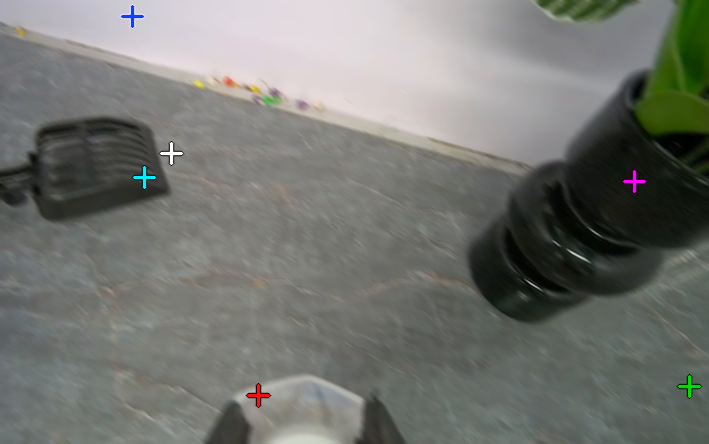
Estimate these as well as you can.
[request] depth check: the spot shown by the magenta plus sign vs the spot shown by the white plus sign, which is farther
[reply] The spot shown by the white plus sign is the more distant one.
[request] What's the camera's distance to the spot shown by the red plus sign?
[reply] Roughly 3.3 inches.
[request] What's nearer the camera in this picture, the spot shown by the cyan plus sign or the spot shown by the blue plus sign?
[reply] Should be the spot shown by the cyan plus sign.
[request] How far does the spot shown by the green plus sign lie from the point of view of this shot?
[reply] It's roughly 13.6 inches from the lens.
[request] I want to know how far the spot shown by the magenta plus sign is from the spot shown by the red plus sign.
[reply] approx 8.9 inches
